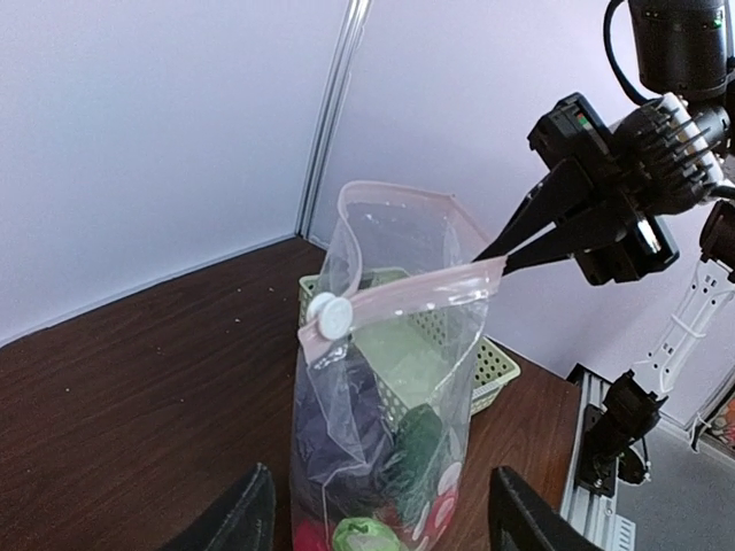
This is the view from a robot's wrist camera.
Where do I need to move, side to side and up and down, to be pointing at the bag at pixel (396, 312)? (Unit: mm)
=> Move the gripper 6 mm right and 16 mm up.
